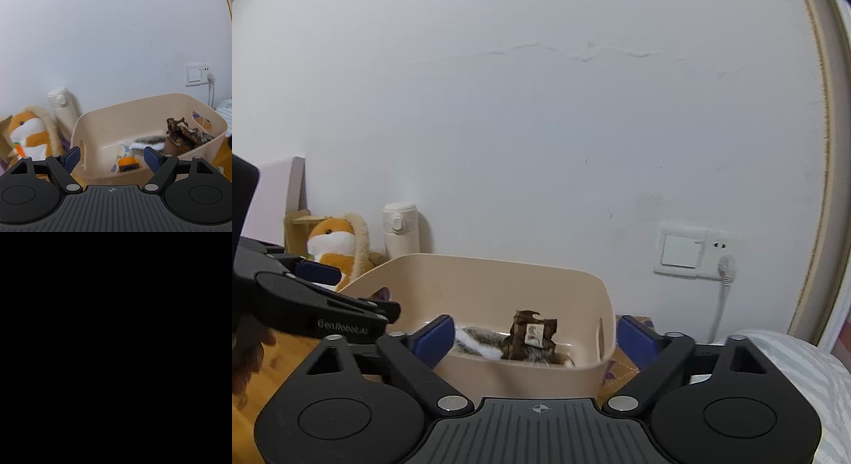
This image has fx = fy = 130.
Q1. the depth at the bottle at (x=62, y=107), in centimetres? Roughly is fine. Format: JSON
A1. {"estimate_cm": 35}

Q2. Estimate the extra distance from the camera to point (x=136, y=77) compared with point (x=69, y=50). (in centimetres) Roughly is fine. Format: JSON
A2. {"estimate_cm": 8}

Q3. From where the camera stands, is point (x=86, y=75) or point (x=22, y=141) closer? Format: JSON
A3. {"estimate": "point (x=22, y=141)"}

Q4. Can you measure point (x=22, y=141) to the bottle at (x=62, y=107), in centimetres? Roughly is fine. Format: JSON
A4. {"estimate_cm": 15}

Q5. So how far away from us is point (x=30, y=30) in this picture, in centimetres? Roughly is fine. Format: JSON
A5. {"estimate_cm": 28}

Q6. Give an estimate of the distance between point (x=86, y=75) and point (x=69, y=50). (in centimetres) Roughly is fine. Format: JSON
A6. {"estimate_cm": 9}

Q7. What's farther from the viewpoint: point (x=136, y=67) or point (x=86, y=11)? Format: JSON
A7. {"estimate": "point (x=136, y=67)"}

